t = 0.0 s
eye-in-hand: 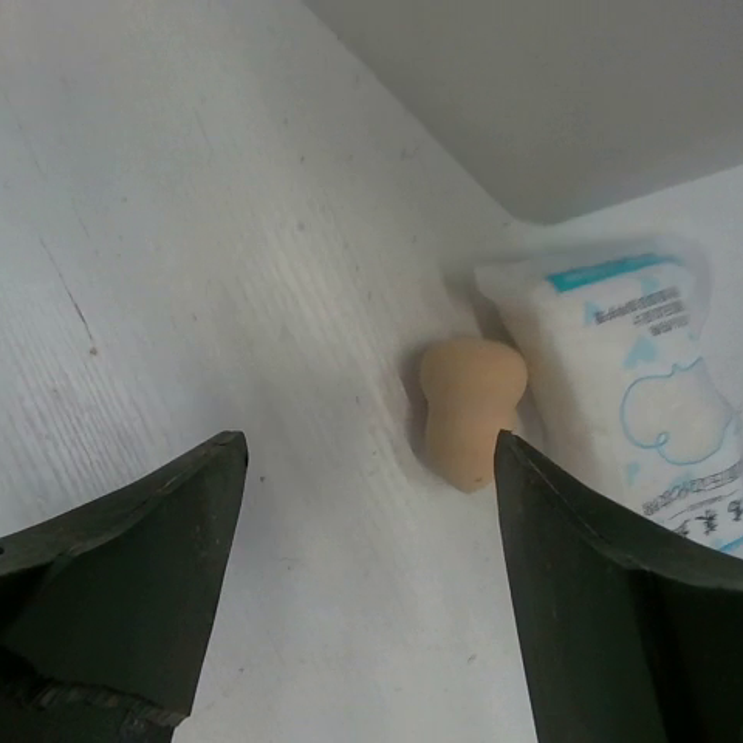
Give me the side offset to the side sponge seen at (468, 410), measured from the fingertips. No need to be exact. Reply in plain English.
The arm's lateral step to align the jaws with the side sponge seen at (468, 410) is 3 centimeters right.

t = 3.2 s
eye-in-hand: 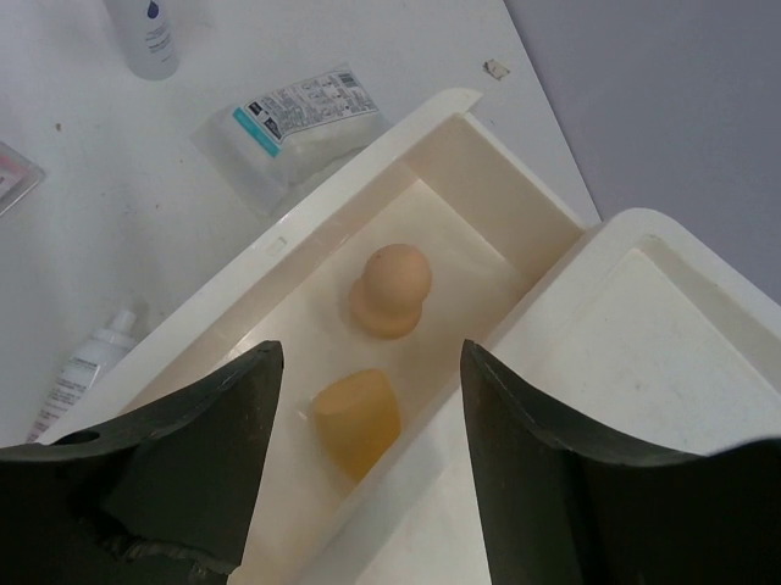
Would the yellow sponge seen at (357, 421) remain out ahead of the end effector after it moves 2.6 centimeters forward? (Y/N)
N

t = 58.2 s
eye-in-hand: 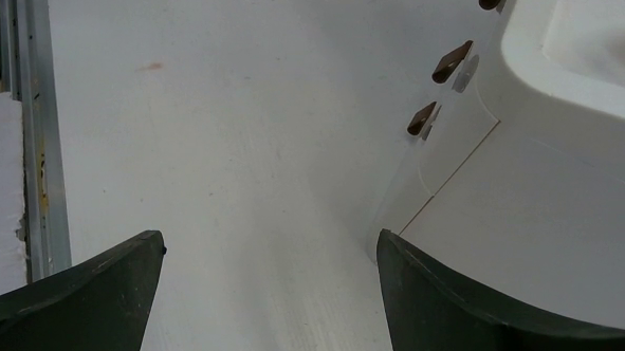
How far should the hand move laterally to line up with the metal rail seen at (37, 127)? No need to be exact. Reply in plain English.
The TCP must translate sideways to align with the metal rail seen at (37, 127), by 26 centimeters left.

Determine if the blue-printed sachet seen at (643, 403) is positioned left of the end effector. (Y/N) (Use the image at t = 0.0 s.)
N

